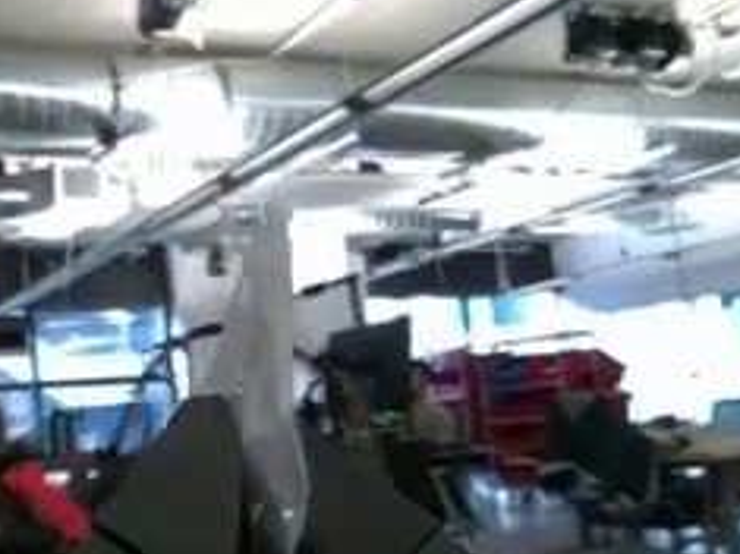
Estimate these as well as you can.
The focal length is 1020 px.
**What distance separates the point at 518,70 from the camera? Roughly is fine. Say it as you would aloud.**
Five hundred fifty-five centimetres

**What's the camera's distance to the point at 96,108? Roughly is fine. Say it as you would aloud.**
Four hundred sixty-six centimetres

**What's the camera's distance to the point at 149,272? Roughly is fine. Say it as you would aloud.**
Five hundred thirty-eight centimetres

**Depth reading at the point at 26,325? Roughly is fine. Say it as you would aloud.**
Five hundred seven centimetres

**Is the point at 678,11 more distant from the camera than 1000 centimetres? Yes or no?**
No

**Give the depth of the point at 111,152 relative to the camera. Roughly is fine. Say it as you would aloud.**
Five hundred centimetres

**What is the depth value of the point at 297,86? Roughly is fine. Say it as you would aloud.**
Four hundred ninety-seven centimetres

